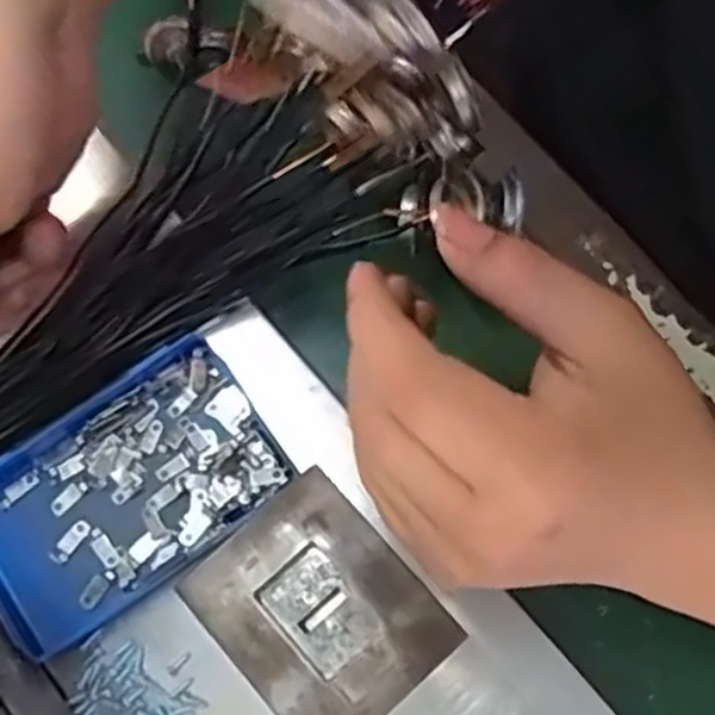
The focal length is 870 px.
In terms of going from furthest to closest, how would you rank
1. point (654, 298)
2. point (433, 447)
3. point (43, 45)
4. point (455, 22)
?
point (455, 22) → point (654, 298) → point (43, 45) → point (433, 447)

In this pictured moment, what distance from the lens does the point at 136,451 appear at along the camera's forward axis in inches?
13.05

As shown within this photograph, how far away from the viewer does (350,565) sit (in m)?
0.294

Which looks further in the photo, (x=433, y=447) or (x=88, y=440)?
(x=88, y=440)

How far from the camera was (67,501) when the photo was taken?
0.329 metres

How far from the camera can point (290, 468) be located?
1.057ft

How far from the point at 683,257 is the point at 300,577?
0.208 meters

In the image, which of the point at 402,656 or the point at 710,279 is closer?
the point at 402,656

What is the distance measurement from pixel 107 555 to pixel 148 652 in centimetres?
3.8

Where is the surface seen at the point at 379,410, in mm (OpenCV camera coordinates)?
(6, 14, 231)

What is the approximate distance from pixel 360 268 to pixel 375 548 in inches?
4.08

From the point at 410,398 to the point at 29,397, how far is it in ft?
0.572

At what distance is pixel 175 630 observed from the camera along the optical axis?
31.7 cm

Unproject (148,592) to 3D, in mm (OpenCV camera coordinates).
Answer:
(-76, 86, 318)

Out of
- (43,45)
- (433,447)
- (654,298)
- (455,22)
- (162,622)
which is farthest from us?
(455,22)

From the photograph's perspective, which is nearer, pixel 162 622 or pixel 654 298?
pixel 162 622

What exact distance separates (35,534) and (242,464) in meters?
0.082

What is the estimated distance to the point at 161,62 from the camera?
39.8 centimetres

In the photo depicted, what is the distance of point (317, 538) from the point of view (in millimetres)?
298

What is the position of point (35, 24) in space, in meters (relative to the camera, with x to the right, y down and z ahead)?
(-0.095, -0.099, 0.267)

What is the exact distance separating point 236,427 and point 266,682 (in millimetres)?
93

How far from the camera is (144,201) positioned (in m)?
0.349

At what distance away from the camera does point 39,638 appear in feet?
1.033
